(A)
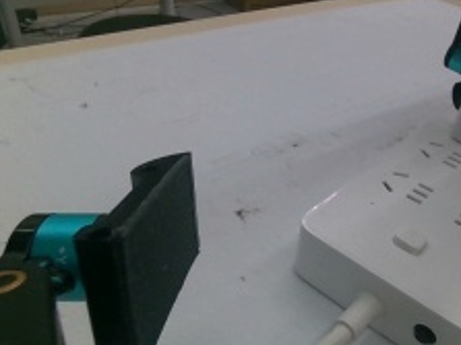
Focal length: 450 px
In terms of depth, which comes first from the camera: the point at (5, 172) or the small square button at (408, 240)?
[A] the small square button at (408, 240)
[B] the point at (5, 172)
A

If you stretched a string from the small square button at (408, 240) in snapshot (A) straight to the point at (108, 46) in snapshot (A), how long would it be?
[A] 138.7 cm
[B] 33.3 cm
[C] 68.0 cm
B

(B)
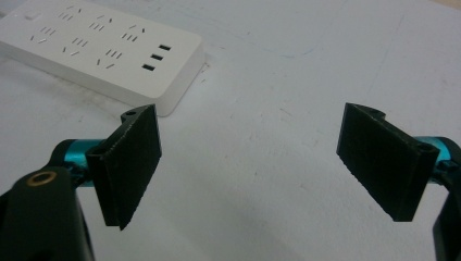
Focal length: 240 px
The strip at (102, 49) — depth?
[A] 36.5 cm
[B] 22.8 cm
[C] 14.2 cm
B

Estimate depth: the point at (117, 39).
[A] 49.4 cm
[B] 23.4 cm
B

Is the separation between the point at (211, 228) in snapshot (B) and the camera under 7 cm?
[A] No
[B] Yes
A

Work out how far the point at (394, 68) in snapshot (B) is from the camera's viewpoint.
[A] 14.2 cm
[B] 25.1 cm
B

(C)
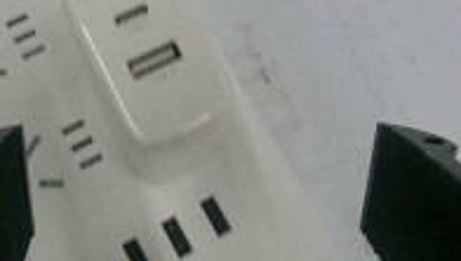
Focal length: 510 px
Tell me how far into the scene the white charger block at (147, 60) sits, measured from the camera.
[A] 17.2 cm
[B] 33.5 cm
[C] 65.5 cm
A

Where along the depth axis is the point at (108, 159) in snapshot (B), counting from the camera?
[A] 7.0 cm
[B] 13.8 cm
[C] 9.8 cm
A

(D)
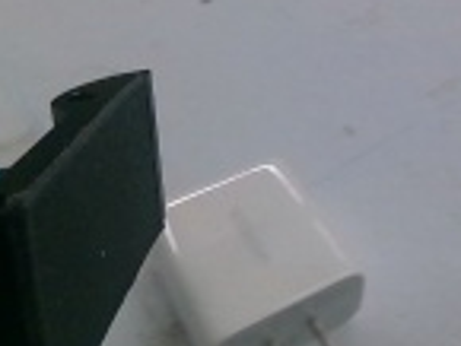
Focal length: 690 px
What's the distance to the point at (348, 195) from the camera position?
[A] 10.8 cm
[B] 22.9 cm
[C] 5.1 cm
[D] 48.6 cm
B

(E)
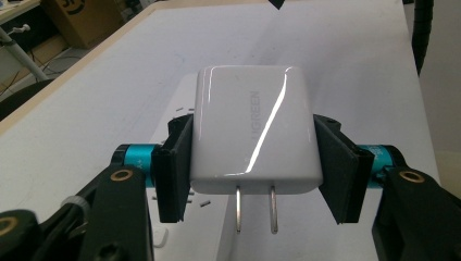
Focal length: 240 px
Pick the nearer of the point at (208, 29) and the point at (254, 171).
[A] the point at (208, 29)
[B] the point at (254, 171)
B

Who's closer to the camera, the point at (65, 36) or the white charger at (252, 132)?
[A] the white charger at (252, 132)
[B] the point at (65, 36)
A

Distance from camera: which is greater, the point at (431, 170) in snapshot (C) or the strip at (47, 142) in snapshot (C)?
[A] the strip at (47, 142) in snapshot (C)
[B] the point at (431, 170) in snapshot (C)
A

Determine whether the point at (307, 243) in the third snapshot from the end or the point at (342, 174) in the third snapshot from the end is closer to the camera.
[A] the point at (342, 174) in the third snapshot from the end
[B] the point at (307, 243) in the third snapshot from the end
B

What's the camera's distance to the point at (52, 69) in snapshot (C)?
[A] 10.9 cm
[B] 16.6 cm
B

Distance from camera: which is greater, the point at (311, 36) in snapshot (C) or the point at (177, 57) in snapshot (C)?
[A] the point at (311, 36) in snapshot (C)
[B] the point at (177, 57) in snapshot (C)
A

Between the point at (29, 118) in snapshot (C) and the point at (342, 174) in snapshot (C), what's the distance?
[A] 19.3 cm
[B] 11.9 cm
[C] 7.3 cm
B

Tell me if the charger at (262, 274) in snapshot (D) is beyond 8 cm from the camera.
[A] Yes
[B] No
A

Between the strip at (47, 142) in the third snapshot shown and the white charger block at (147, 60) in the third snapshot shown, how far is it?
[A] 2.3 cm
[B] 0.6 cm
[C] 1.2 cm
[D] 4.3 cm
D

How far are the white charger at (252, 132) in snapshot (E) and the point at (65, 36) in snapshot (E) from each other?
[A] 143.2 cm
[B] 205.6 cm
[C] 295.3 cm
C

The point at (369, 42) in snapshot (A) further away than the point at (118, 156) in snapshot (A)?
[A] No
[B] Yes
B

